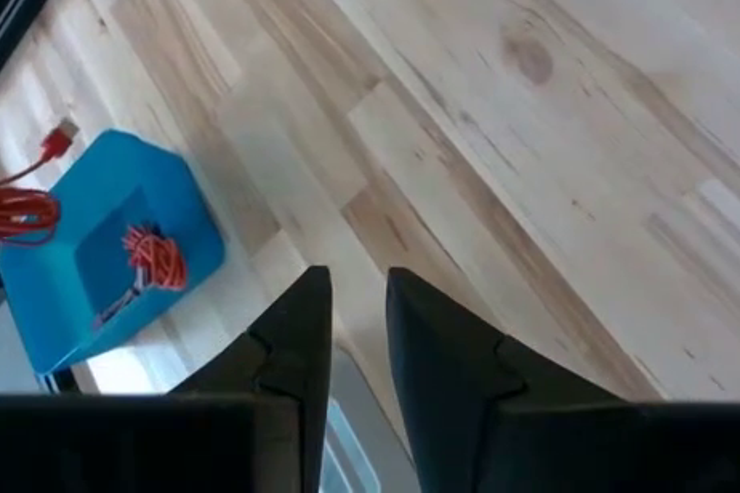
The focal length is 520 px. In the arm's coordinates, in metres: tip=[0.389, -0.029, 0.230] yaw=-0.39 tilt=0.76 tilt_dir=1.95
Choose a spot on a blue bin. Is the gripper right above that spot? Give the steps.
Blue bin: pixel (55, 311)
Going straight down, the gripper lands at: (556, 298)
Gap right in the picture ≈ -0.405 m
Gap up in the picture ≈ -0.012 m
Picture right, in the arm's axes = (cos(yaw), sin(yaw)) = (cos(-0.39), sin(-0.39)) = (0.925, -0.380)
Picture up, in the arm's axes = (-sin(yaw), cos(yaw)) = (0.380, 0.925)
Move = gap right * picture right + gap up * picture up = -0.405 * (0.925, -0.380) + (-0.012) * (0.380, 0.925) = (-0.379, 0.143) m
Target = tip + move = (0.389, -0.029) + (-0.379, 0.143) = (0.010, 0.114) m
Distance to move = sqrt((-0.379)^2 + 0.143^2) = 0.405 m
Lined up (within 0.02 m)? 0.405 >= 0.02, so no
